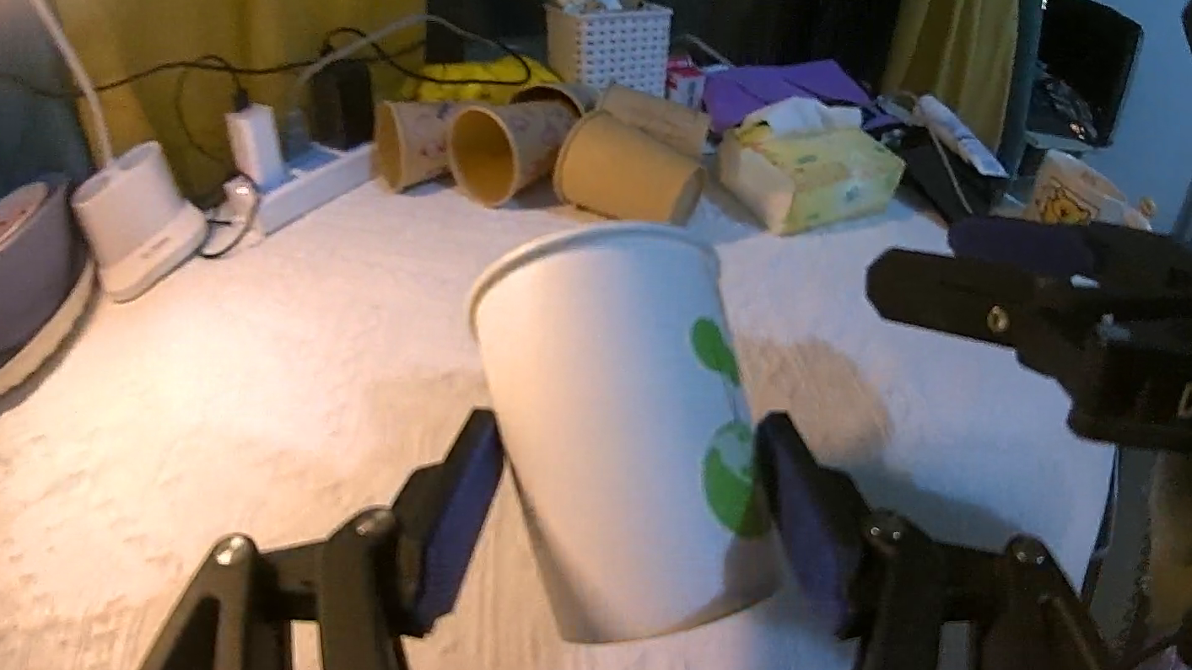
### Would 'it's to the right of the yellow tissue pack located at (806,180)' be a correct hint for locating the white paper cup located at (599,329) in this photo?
No

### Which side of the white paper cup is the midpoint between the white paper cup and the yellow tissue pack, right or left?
Right

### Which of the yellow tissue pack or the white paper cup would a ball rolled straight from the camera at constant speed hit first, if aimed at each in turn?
The white paper cup

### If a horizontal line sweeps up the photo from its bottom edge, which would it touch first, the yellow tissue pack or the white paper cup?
The white paper cup

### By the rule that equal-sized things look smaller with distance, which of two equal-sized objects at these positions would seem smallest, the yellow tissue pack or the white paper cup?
The yellow tissue pack

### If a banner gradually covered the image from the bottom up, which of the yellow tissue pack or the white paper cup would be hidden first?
The white paper cup

